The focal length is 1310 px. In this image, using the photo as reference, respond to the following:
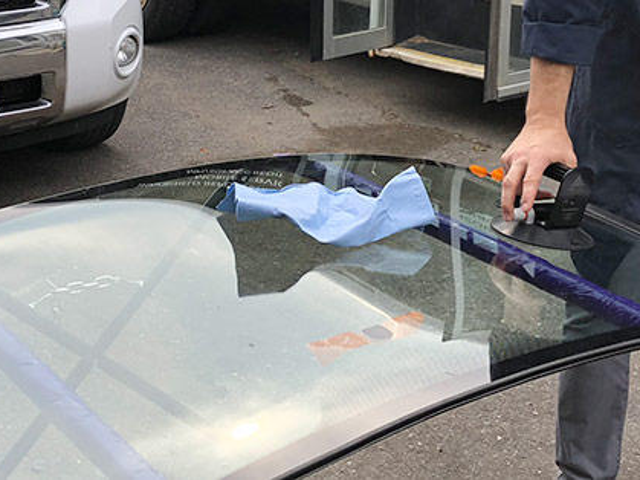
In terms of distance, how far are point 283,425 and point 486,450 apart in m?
1.53

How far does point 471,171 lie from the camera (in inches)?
87.0

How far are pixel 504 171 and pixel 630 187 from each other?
0.95 ft

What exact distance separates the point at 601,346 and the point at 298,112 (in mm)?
4130

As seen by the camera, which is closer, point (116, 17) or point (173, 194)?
point (173, 194)

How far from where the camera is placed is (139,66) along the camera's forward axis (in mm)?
4363

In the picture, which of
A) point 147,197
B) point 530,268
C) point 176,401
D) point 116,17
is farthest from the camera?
point 116,17

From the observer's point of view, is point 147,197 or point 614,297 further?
point 147,197

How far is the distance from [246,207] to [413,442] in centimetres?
109

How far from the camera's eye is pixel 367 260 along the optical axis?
1.76 meters

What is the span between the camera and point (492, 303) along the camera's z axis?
5.35 ft

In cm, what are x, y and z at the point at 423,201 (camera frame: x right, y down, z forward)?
(15, -6, 193)

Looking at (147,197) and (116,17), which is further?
(116,17)

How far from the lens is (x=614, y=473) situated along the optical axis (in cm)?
230

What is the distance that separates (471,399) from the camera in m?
1.39

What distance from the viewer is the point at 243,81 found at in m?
6.07

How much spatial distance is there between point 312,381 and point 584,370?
2.78 feet

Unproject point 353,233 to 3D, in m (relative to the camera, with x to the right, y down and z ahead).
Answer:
(0.05, -0.01, 1.82)

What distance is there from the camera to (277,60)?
6567mm

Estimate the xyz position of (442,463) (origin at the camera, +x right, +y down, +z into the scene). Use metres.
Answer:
(0.26, 0.47, 2.78)

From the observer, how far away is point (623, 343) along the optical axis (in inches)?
58.9

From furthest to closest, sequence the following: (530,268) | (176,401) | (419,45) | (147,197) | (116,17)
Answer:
(419,45) → (116,17) → (147,197) → (530,268) → (176,401)

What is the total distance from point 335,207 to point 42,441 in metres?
0.65
